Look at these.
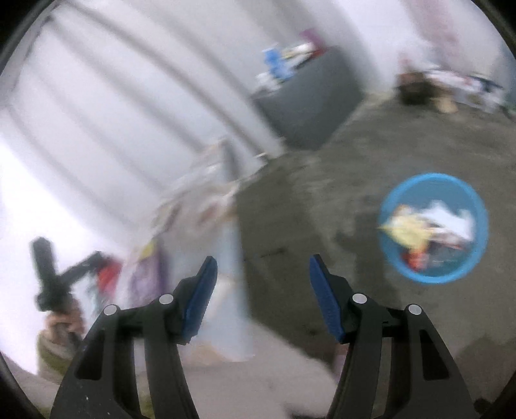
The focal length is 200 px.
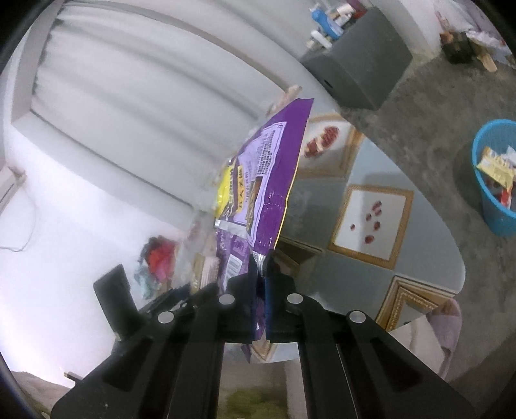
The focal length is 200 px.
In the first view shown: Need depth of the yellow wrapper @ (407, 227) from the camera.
33.9 centimetres
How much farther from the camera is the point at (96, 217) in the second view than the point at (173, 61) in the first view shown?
40.9 centimetres
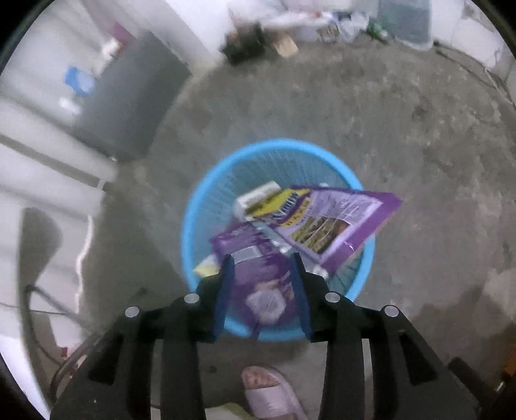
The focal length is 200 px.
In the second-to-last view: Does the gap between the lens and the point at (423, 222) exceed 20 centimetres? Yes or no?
no
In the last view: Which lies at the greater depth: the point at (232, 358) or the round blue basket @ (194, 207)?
the point at (232, 358)
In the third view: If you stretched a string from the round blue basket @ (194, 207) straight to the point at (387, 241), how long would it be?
38.6 centimetres
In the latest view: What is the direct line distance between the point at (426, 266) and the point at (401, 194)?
17.8 centimetres
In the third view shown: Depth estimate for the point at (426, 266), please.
31.6 centimetres
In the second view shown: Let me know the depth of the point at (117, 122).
100.5 centimetres
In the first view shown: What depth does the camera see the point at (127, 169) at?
114.7 centimetres
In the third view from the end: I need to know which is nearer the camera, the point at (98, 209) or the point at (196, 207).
the point at (196, 207)
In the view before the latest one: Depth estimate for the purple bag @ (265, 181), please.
13.0 centimetres
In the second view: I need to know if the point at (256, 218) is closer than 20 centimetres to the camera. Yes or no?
yes
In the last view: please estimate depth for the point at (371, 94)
46.4 centimetres
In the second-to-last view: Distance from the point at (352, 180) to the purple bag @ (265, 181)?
11.6 centimetres
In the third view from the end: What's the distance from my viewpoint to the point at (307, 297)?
62.5 centimetres
